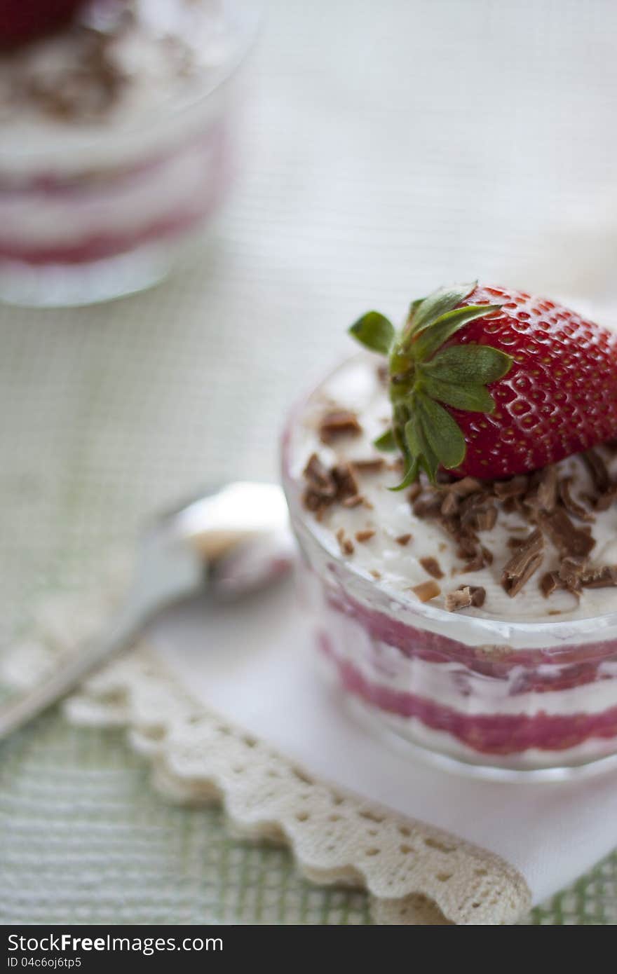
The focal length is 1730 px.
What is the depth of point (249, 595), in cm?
36.7
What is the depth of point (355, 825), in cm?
31.9
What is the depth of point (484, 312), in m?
0.294
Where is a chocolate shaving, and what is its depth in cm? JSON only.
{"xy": [522, 564], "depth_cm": 29.9}
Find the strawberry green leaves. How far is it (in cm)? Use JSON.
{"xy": [432, 377], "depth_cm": 29.7}
